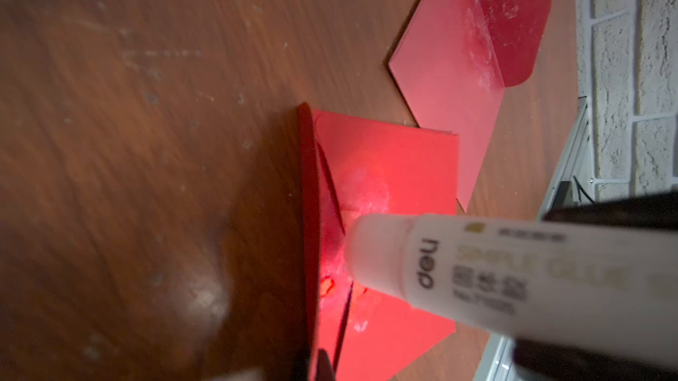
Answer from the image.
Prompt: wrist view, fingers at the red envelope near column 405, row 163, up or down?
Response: Up

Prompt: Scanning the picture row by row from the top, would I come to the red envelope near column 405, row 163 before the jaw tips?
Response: Yes

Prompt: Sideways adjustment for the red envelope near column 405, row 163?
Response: Right 4.3 centimetres

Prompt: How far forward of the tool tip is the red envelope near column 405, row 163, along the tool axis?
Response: ~5.9 centimetres

